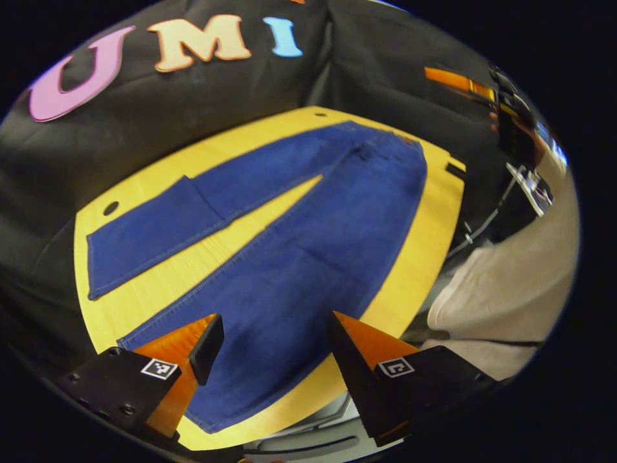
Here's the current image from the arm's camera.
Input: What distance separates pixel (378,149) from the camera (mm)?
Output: 507 mm.
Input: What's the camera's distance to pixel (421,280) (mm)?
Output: 255 mm.
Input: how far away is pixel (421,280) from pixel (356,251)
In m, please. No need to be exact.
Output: 0.11 m.
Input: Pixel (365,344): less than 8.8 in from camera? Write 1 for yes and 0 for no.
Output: 1
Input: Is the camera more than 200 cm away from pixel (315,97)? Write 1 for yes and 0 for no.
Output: 0
